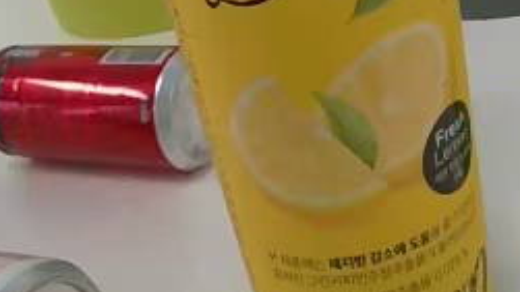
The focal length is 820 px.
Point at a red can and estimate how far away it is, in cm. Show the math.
Pixel: (141, 104)
Endpoints: (93, 46), (93, 162)
Span in pixels = 162 − 46 = 116 px
Physical span ≈ 5.0 cm
Depth = focal length × physical span ÷ span in pixels = 820 × 5.0 ÷ 116 = 35.3 cm
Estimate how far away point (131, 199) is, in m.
0.339
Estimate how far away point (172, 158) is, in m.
0.333
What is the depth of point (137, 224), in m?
0.321
